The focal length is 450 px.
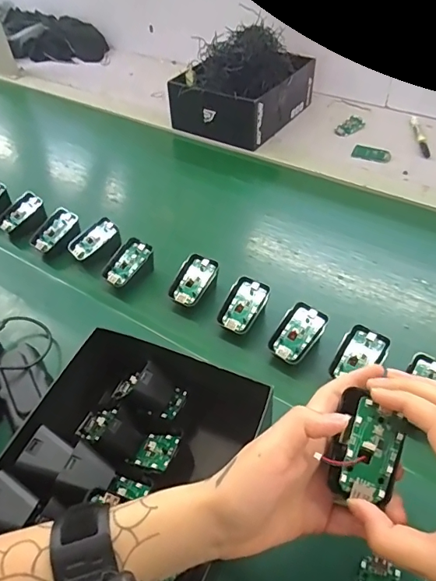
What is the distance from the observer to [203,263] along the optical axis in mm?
571

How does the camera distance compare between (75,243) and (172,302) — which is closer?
(172,302)

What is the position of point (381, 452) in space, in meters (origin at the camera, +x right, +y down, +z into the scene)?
(0.106, 0.105, 0.292)

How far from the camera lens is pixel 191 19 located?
1124 mm

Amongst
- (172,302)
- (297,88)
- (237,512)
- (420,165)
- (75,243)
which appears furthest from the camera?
(297,88)

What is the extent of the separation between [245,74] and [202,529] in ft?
2.37

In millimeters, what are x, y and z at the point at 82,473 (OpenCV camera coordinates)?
(-110, 147, 365)

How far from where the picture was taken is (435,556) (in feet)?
0.81

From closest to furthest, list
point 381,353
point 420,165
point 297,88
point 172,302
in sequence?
point 381,353
point 172,302
point 420,165
point 297,88

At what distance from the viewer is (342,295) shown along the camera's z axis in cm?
57.0

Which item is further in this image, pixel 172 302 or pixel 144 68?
pixel 144 68

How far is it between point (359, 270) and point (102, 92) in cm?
76.3

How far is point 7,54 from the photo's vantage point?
1.10 metres

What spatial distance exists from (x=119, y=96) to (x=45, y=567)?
99.0cm

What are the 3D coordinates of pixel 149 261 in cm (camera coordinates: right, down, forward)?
(-9.1, -3.9, 59.8)

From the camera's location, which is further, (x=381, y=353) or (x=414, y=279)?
(x=414, y=279)

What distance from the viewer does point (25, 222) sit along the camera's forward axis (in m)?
0.68

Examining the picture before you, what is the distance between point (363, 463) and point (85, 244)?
469mm

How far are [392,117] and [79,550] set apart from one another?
0.88m

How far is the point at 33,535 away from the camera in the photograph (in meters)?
0.27

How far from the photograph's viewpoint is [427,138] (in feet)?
2.66

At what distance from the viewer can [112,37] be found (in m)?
1.19

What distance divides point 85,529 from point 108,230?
0.43 meters
